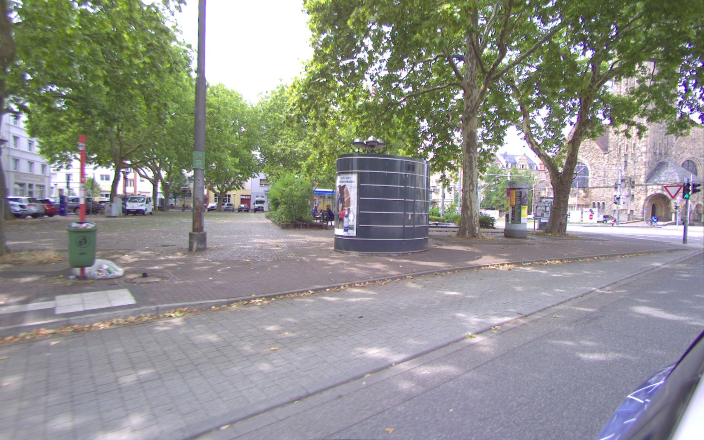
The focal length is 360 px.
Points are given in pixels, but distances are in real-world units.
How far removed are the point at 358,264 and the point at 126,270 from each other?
4.95m

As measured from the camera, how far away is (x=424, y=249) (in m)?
11.2

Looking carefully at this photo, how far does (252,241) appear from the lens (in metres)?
12.6

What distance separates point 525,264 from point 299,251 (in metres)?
6.53

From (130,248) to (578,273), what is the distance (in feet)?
39.3

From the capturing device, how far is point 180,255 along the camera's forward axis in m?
9.21

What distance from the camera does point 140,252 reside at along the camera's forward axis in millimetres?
9410

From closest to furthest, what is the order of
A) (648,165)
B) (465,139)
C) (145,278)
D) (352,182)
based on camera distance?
(145,278) → (352,182) → (465,139) → (648,165)

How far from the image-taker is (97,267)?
659 centimetres

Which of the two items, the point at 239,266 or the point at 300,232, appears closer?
the point at 239,266

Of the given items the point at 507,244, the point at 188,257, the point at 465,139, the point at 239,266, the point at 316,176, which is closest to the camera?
the point at 239,266

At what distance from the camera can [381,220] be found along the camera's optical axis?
10214mm

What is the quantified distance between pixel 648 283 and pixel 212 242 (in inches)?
462

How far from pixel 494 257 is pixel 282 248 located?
6446 mm

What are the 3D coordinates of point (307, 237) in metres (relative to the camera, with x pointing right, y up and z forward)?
(-1.60, -0.82, 14.52)

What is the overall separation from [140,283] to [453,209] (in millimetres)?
34136

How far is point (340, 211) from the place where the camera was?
10583 mm

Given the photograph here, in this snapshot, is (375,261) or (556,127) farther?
(556,127)

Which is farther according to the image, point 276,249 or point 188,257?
point 276,249

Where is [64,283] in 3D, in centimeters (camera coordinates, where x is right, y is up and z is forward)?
(-460, -105, 592)

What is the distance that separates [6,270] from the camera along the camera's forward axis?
21.4ft

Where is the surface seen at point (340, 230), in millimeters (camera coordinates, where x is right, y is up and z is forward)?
(-213, -400, 10569)

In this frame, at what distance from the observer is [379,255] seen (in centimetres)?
1008
